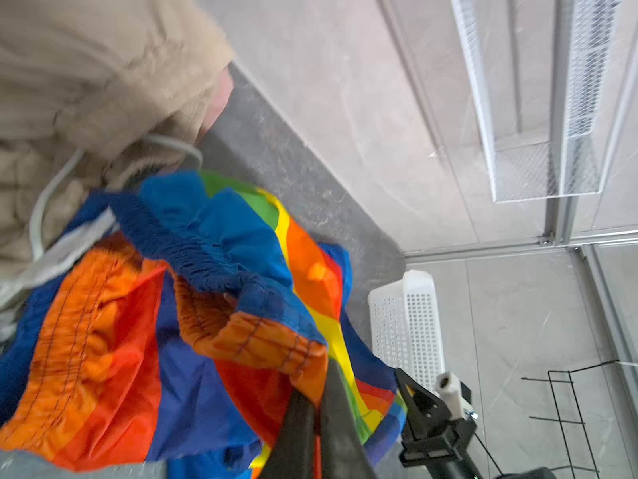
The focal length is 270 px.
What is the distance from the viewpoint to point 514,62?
1.203 feet

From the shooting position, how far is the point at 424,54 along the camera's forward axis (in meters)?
0.374

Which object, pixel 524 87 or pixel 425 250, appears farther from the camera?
pixel 425 250

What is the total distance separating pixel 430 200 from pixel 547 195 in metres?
0.270

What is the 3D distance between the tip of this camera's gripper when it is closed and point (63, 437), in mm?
175

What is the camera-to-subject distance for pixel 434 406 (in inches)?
14.11

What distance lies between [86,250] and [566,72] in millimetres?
546

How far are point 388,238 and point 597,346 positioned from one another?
1.755 feet

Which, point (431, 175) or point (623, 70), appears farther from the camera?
point (431, 175)

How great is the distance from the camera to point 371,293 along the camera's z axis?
2.119ft

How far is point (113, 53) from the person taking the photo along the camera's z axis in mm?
174

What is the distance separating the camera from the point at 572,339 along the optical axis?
665 mm

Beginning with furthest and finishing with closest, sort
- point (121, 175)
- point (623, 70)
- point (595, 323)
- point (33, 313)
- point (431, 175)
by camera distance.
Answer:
point (595, 323) → point (431, 175) → point (623, 70) → point (121, 175) → point (33, 313)

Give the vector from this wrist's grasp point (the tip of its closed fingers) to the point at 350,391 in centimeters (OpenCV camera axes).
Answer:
(2.9, 7.8, 14.7)

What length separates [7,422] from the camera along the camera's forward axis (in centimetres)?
14.4

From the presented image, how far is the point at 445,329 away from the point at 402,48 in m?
0.746

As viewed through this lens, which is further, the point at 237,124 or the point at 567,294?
the point at 567,294

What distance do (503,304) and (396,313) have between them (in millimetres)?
417

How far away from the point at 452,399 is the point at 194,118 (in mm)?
457

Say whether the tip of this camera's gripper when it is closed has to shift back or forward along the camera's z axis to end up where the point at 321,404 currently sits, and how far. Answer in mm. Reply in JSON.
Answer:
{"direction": "back", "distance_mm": 20}

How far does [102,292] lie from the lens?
179 millimetres

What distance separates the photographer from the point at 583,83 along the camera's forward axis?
1.136ft

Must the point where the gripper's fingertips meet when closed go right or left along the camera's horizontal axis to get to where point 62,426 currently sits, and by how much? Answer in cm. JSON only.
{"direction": "left", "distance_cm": 14.9}

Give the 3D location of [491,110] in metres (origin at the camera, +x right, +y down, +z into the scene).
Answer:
(0.284, -0.198, 0.433)

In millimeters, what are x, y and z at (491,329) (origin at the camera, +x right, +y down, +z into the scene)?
(491, 237, 771)

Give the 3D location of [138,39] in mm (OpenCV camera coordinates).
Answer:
(-128, -133, 184)

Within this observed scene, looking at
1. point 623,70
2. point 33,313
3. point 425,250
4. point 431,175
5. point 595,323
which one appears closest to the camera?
point 33,313
